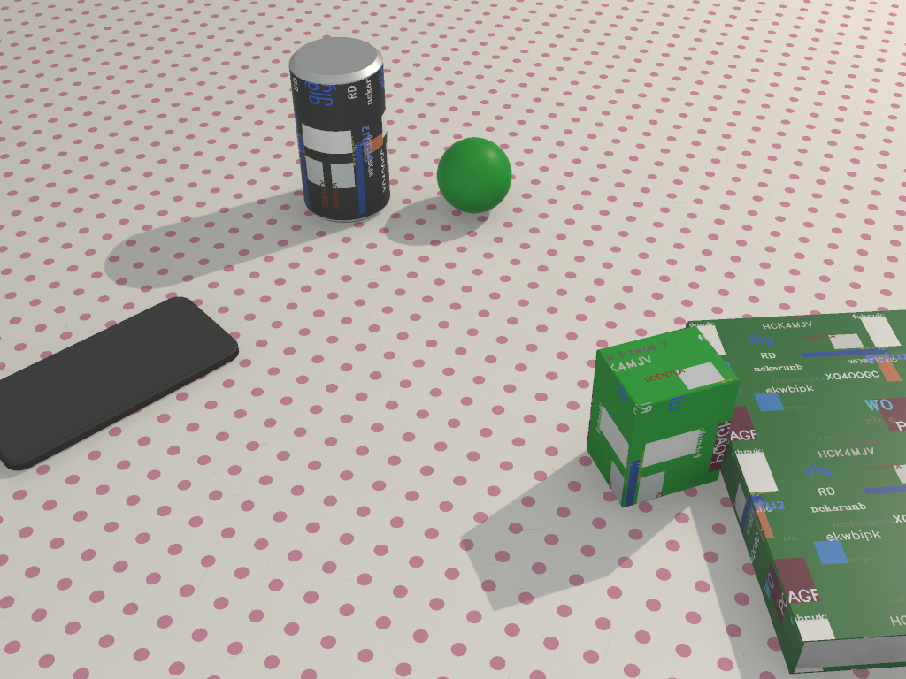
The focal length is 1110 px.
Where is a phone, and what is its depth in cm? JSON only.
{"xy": [107, 379], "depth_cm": 69.4}
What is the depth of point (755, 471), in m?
0.606
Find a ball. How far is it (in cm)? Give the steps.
Pixel: (474, 175)
Edges: (474, 137), (474, 212)
Span in pixels = 212 - 137 = 75 px
Physical span: about 5.5 cm
Depth = focal length * physical span / span in pixels = 1110 * 5.5 / 75 = 81.4 cm
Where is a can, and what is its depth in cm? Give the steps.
Pixel: (341, 128)
Edges: (334, 37), (344, 222)
Span in pixels = sqrt((344 - 334)^2 + (222 - 37)^2) = 185 px
Physical span: about 13.3 cm
Depth = focal length * physical span / span in pixels = 1110 * 13.3 / 185 = 79.8 cm
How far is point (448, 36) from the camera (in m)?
1.068
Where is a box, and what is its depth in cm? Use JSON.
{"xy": [660, 415], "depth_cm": 58.1}
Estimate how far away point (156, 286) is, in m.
0.778
